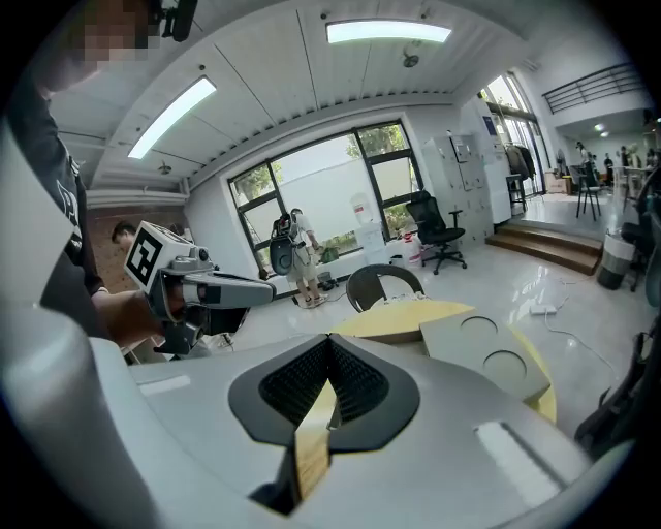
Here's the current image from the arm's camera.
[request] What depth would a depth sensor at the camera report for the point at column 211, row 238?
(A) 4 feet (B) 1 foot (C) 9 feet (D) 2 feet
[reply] (C) 9 feet
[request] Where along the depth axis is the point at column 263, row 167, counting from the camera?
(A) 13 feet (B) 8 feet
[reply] (B) 8 feet
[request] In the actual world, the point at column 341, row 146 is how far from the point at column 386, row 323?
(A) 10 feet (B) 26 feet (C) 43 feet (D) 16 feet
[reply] (A) 10 feet
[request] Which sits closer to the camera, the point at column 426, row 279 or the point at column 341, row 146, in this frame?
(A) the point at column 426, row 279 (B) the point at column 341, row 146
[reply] (A) the point at column 426, row 279
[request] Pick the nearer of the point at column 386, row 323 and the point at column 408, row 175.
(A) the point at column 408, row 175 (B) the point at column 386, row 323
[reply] (B) the point at column 386, row 323
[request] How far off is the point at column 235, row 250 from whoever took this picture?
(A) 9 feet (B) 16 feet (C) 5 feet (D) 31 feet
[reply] (A) 9 feet
